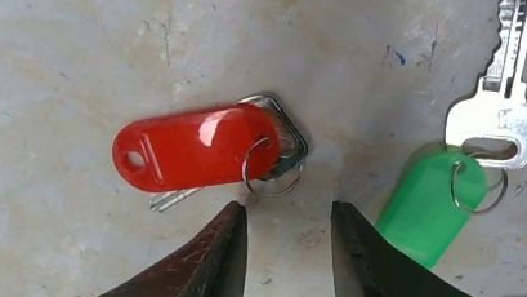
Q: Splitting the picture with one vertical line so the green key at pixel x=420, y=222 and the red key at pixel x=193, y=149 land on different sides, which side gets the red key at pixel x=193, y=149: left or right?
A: left
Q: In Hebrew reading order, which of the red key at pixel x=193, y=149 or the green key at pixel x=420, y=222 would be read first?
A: the green key
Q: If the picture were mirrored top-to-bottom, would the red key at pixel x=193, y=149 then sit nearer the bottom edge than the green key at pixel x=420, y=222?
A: yes
